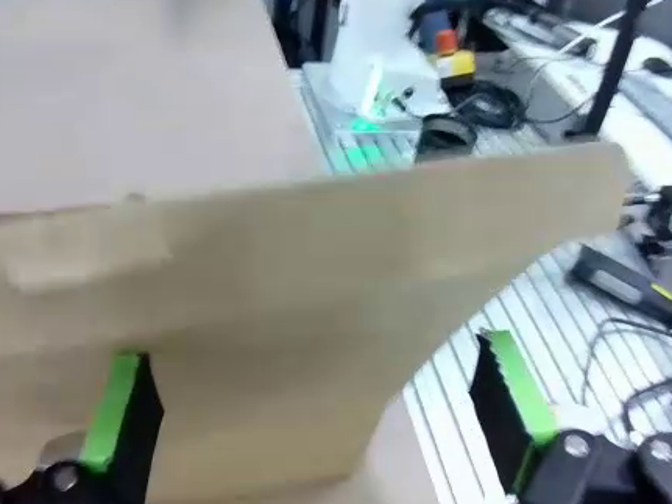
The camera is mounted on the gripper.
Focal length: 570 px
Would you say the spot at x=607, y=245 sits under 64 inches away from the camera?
Yes.
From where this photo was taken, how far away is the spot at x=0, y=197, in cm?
45.7 centimeters.
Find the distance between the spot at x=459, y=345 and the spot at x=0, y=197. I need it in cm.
49.4 centimeters.
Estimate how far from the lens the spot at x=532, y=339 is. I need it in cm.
63.3 centimeters.
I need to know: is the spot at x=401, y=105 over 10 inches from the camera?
Yes.
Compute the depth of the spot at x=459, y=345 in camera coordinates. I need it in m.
0.610 meters.
